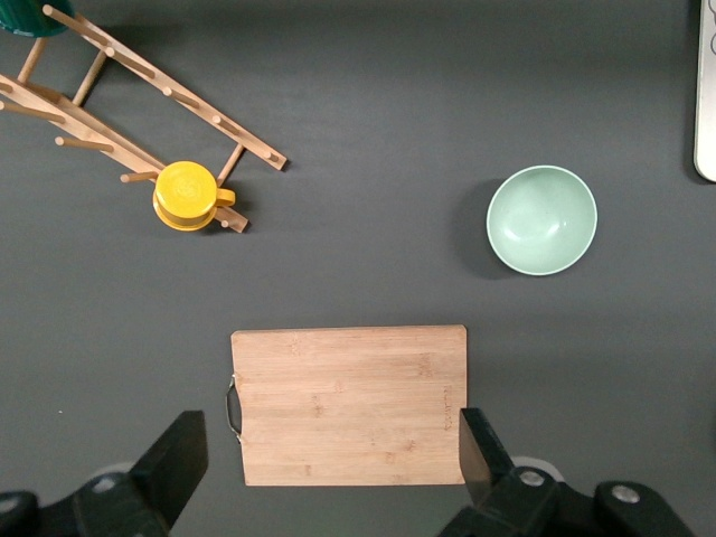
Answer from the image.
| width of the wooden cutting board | 323 millimeters. |
